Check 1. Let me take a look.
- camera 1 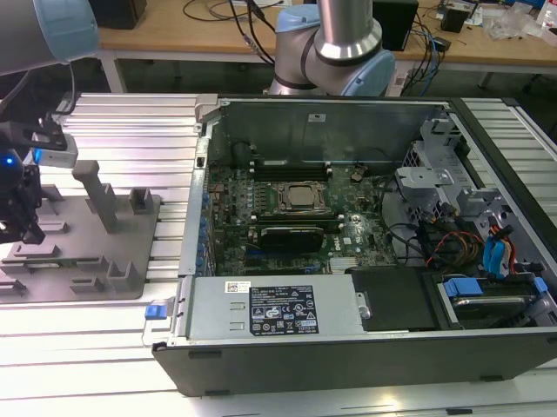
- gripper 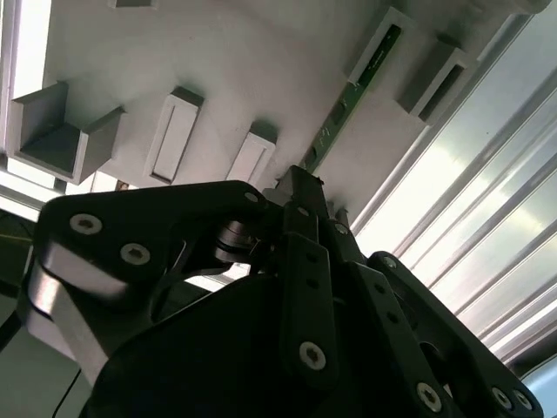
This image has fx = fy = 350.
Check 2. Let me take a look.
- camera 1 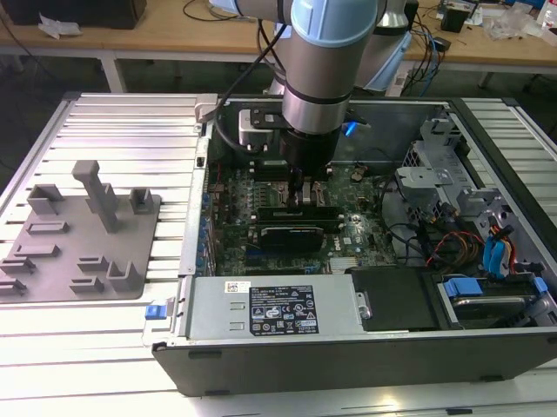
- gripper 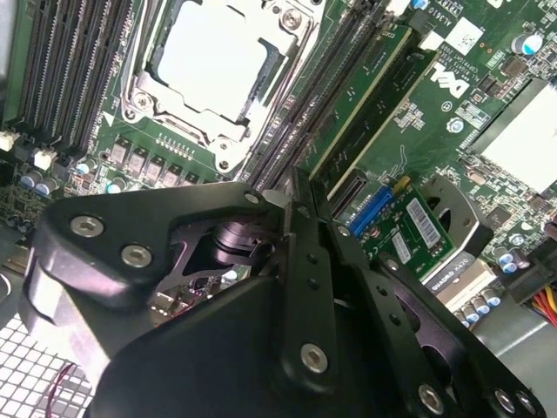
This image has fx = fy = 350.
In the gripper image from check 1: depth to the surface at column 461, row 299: 28 cm.
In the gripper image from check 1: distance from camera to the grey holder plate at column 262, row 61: 18 cm.
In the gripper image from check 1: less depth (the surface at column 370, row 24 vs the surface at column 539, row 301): The surface at column 370, row 24.
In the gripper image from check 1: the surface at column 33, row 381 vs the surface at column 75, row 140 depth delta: 116 cm.
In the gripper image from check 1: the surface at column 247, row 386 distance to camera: 6 cm.
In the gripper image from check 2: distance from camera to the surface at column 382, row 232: 18 cm.
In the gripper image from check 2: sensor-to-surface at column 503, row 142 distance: 17 cm.
